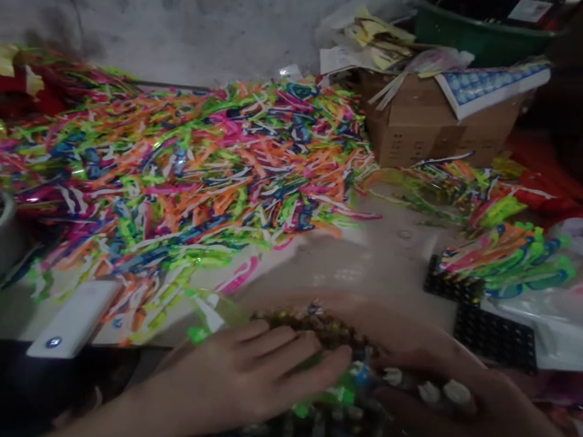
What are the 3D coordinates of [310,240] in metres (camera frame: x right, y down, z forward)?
(0.044, 0.063, 0.644)

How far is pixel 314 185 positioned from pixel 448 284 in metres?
0.439

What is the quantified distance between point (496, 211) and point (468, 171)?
0.171 metres

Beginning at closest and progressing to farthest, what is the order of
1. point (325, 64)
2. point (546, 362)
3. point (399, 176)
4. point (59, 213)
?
point (546, 362), point (59, 213), point (325, 64), point (399, 176)

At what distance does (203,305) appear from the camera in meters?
0.233

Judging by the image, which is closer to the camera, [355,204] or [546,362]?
[546,362]

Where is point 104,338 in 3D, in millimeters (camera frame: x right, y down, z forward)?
(-300, 253, 473)

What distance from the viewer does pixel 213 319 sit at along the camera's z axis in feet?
0.748

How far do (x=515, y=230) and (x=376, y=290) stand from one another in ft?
0.867

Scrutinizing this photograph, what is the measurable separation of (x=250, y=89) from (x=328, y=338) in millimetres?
809

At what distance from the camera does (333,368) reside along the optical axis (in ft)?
0.607

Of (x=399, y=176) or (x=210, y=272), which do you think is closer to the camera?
(x=210, y=272)

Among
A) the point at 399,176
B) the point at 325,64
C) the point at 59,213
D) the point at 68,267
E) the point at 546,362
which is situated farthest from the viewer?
the point at 399,176

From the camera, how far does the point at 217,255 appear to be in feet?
1.963

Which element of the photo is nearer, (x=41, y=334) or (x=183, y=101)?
(x=41, y=334)

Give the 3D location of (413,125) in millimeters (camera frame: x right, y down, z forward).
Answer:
(337, -344, 740)

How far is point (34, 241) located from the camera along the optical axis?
63.6 centimetres

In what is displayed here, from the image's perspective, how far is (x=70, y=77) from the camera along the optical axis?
3.263 feet

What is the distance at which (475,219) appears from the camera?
2.254 feet

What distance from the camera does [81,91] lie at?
0.977m

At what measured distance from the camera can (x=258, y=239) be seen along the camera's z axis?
629 mm

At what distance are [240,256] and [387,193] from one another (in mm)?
470

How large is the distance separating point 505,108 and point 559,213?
1.264 feet
